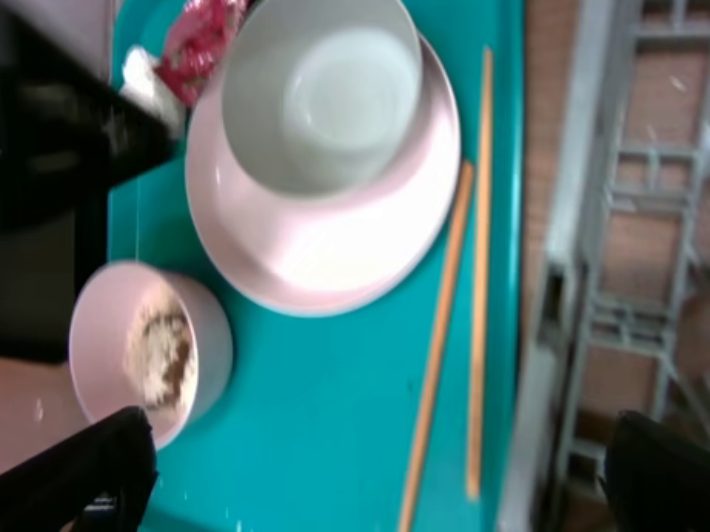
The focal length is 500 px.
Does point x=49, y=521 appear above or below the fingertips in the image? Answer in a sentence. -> In the image, point x=49, y=521 is below the fingertips.
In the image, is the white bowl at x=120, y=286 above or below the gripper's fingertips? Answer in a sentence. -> In the image, the white bowl at x=120, y=286 is above the gripper's fingertips.
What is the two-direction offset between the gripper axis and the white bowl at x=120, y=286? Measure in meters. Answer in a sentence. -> Aligning the claw with the white bowl at x=120, y=286 in gripper coordinates takes 0.177m left and 0.091m down.
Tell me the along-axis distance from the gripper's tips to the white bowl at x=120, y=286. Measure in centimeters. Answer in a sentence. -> The along-axis distance from the fingertips to the white bowl at x=120, y=286 works out to 22.7cm.
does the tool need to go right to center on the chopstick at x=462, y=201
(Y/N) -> Y.
